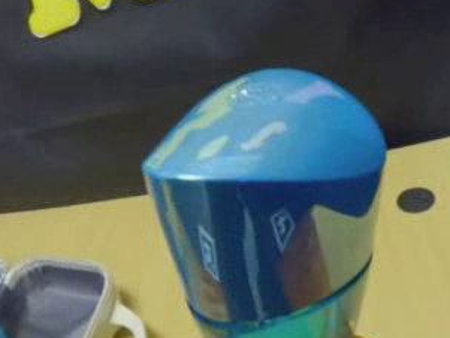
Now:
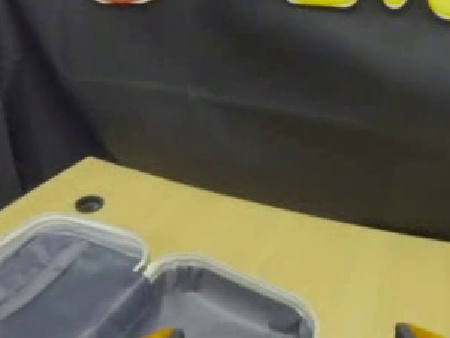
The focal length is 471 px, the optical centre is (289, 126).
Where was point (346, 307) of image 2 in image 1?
[157, 257]
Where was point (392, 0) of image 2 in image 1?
[101, 3]
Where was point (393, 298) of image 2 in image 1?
hidden
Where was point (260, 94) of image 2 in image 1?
[47, 114]
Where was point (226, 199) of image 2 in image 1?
[68, 206]
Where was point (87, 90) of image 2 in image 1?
out of view
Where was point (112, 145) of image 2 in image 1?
out of view
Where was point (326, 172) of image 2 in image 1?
[124, 157]
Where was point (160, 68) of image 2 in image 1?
out of view
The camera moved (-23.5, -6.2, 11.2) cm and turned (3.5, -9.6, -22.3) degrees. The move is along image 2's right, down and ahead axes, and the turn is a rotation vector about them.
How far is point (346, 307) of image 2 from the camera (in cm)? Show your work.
In image 1: (157, 257)
Lens distortion: too large to triangulate
Depth ≈ 55.6 cm
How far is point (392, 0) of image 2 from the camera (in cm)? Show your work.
In image 1: (101, 3)
Lens distortion: too large to triangulate
Depth ≈ 61.7 cm
